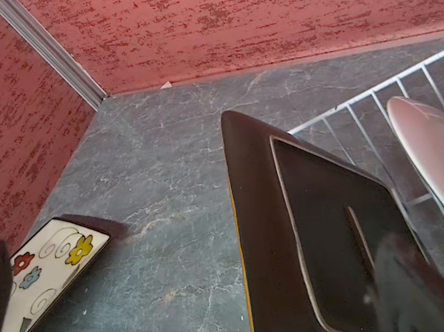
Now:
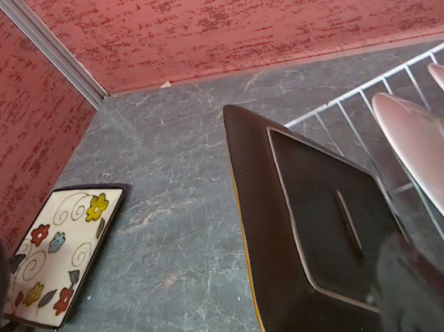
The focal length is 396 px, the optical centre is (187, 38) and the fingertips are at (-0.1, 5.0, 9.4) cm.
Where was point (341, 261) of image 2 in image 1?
[354, 292]
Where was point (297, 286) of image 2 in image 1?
[302, 323]
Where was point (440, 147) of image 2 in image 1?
out of view
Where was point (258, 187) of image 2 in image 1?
[258, 202]
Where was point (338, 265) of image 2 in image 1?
[351, 298]
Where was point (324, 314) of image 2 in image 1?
out of view
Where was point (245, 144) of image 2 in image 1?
[244, 155]
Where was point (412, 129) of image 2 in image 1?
[430, 135]
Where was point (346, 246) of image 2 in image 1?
[360, 272]
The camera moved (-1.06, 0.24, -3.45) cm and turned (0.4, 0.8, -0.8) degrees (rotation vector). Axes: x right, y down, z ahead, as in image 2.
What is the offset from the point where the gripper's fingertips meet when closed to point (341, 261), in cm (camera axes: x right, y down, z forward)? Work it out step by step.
In image 1: (354, 292)
Lens distortion: small
Without the rotation = (354, 292) rotated by (-0.4, -0.8, 0.8) degrees = (345, 297)
Shift in y = 297 - 261 = 36 px
Pixels from centre = 297 - 38 = 259 px
Depth = (focal length · move down - pixels from centre · move ahead) / shift = (396 · 0.24 - 259 · (-3.45)) / 36 = (95.04 - (-893.55)) / 36 = 988.59 / 36 = 27.5 cm
Right of the camera ≈ 10.7 cm
Down from the camera ≈ 14.5 cm
Offset = (right, down, depth) - fingertips = (10.7, 14.5, 27.5) - (-0.1, 5.0, 9.4) = (10.8, 9.5, 18.1) cm
Between the fingers? no
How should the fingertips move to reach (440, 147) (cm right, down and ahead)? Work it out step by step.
In image 1: out of view, so can't triangulate
Depth ≈ 28.5 cm
Right of the camera ≈ 18.3 cm
Down from the camera ≈ 7.4 cm
Offset = (right, down, depth) - fingertips = (18.3, 7.4, 28.5) - (-0.1, 5.0, 9.4) = (18.4, 2.4, 19.1) cm
Between the fingers? no
